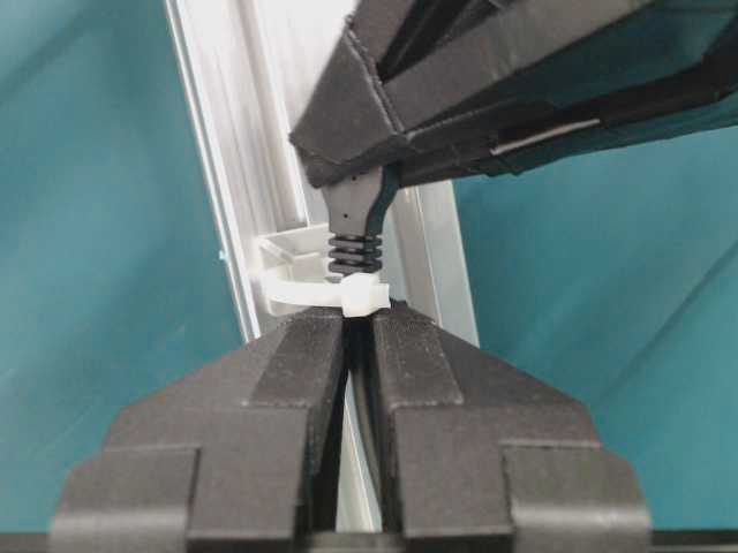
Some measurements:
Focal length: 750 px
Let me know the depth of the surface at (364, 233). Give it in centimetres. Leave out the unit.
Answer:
15.4
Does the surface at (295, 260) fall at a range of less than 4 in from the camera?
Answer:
No.
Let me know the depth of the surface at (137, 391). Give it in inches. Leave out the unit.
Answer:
8.4
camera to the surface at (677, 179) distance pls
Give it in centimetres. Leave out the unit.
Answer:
26.0
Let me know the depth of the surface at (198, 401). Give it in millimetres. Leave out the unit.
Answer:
89
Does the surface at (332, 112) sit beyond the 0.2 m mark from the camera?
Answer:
No.
